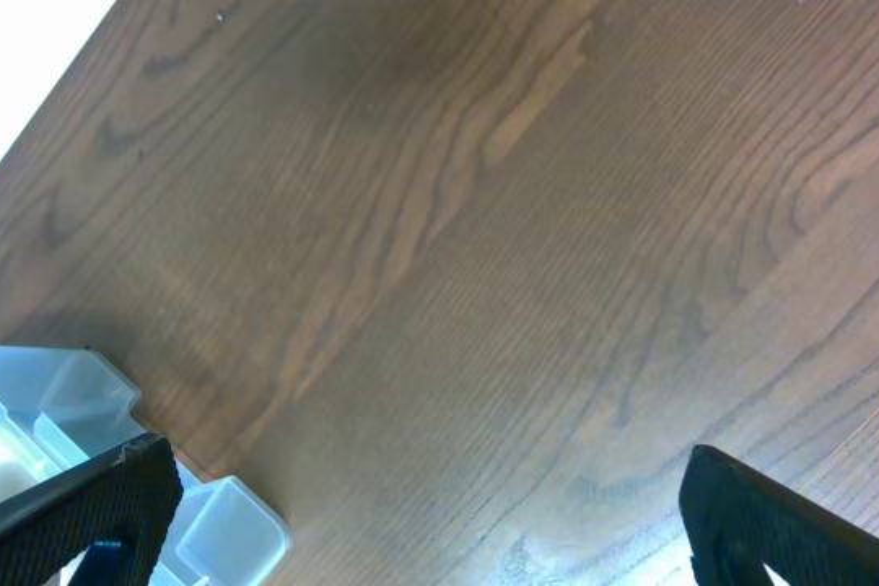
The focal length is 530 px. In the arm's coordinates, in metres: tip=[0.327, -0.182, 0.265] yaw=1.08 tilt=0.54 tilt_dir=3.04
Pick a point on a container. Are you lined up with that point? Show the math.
Container: at (48, 397)
Spot straight below the gripper: (511, 370)
Offset right in the image: about -0.309 m
Offset up in the image: about -0.022 m
Image right, in the arm's axes = (cos(yaw), sin(yaw)) = (cos(1.08), sin(1.08)) = (0.471, 0.882)
Image up, in the arm's axes = (-sin(yaw), cos(yaw)) = (-0.882, 0.471)
Move = offset right * image right + offset up * image up = -0.309 * (0.471, 0.882) + (-0.022) * (-0.882, 0.471) = (-0.126, -0.283) m
Goal = tip + move = (0.327, -0.182) + (-0.126, -0.283) = (0.201, -0.465) m
Length of the move = sqrt((-0.126)^2 + (-0.283)^2) = 0.310 m
Lined up (within 0.02 m)? 0.310 >= 0.02, so no
